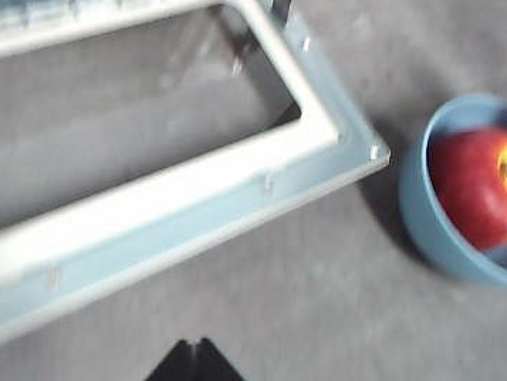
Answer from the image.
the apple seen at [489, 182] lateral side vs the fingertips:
right
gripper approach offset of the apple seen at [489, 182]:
247 millimetres
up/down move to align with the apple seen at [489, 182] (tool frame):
49 millimetres down
